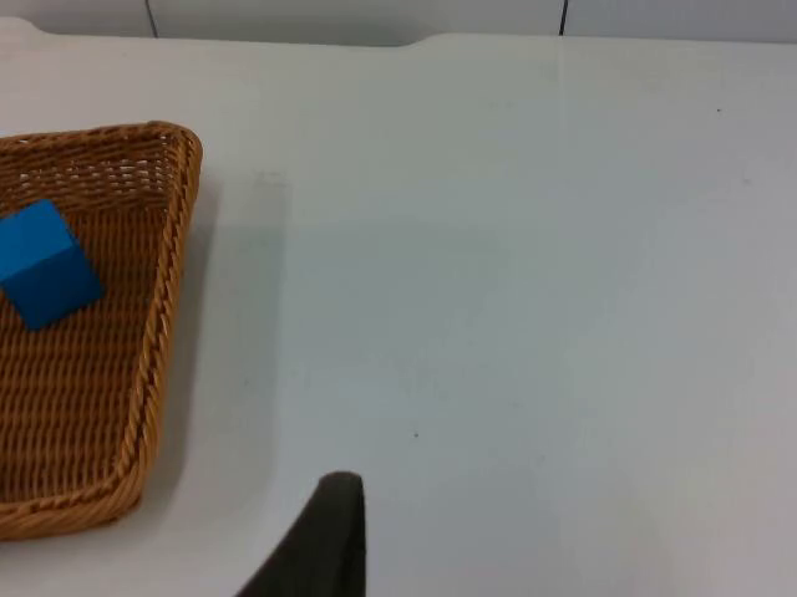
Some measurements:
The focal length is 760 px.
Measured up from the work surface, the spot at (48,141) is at 6.0cm.
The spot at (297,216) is 0.0cm above the work surface.
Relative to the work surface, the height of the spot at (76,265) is 5.0cm.
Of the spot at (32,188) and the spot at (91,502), the spot at (32,188) is lower.
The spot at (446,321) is 0.0cm above the work surface.
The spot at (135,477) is 6.3cm above the work surface.
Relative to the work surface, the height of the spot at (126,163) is 4.4cm.
